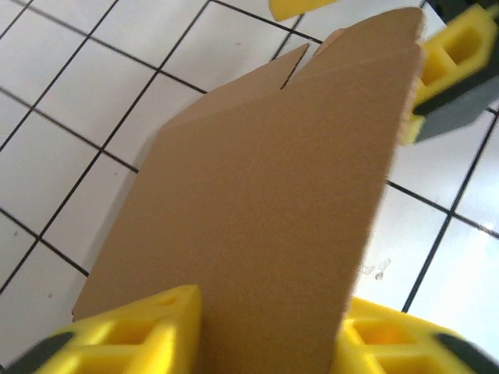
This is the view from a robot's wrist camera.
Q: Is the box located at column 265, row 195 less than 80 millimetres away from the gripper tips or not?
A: Yes.
